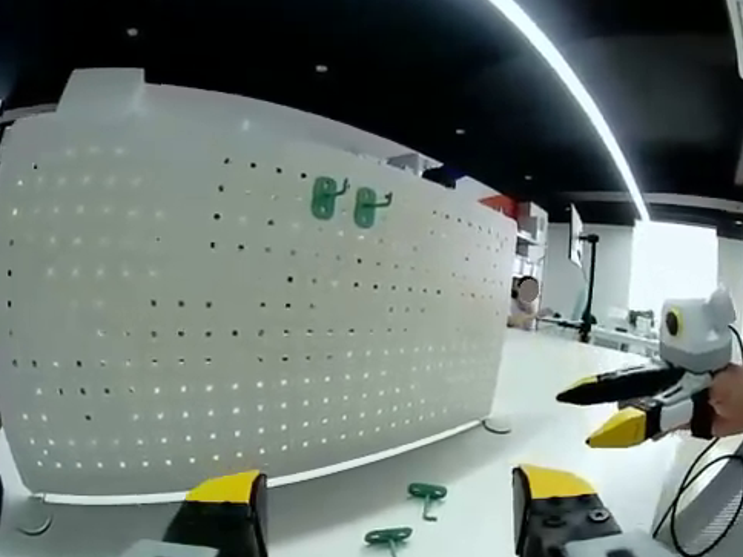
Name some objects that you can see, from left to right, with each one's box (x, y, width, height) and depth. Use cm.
1. green hook: [310, 176, 38, 43]; 30.3 cm
2. green hook: [355, 187, 38, 42]; 33.6 cm
3. green hook: [407, 483, 41, 39]; 33.1 cm
4. black computer monitor: [568, 204, 15, 63]; 183.3 cm

